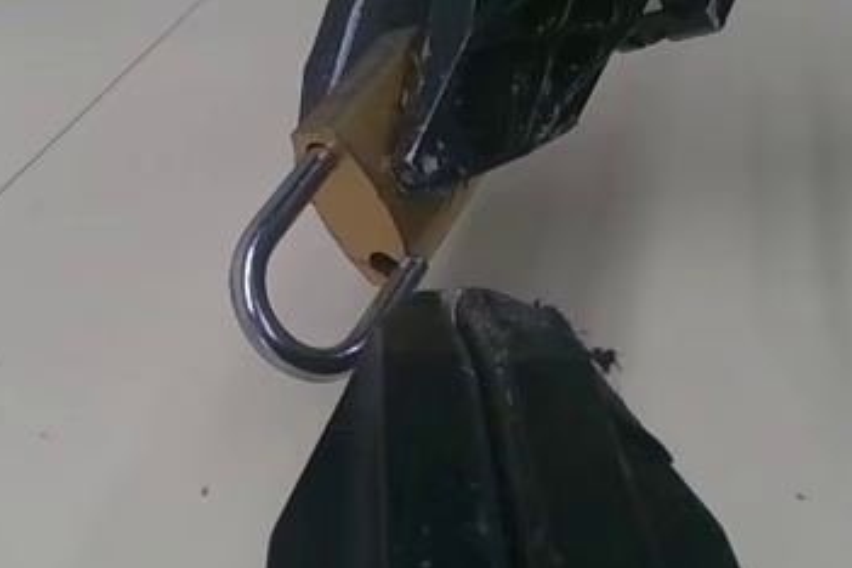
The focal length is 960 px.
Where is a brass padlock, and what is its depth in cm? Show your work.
Location: (387, 229)
Edge pixels: (295, 169), (436, 251)
Size in the image = sqrt((436 - 295)^2 + (251 - 169)^2) = 163 px
Real size ≈ 1.9 cm
Distance from the camera = focal length * real size / size in the image = 960 * 1.9 / 163 = 11.2 cm
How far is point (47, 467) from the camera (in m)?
0.277
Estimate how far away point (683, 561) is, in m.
0.063
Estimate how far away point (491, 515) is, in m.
0.064
